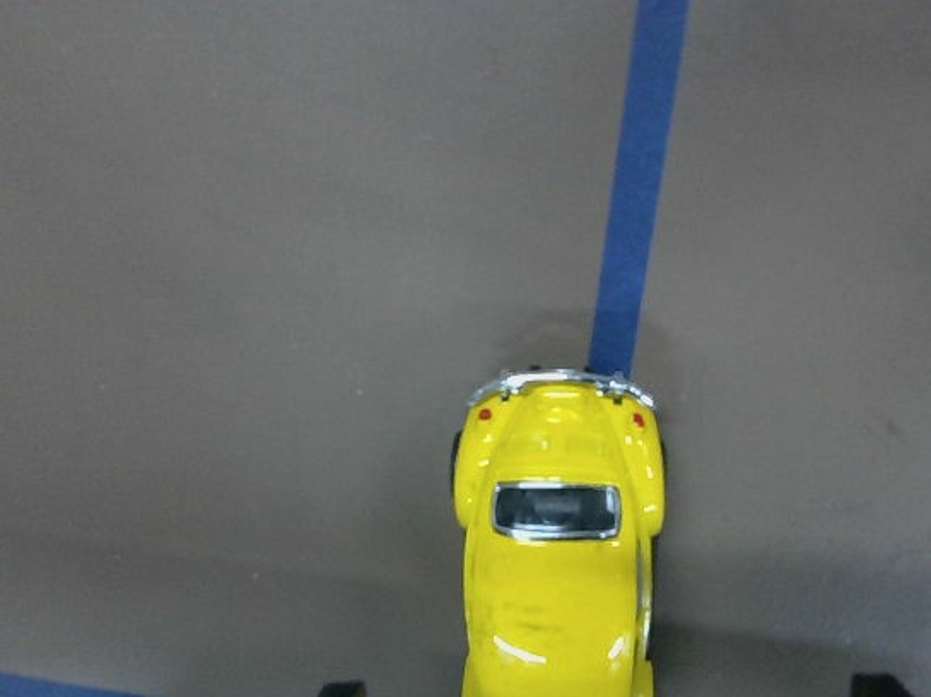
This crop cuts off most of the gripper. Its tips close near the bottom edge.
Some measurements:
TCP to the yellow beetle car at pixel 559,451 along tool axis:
0.010 m
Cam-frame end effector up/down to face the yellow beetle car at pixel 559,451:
up
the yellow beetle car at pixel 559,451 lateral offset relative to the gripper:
left 0.009 m
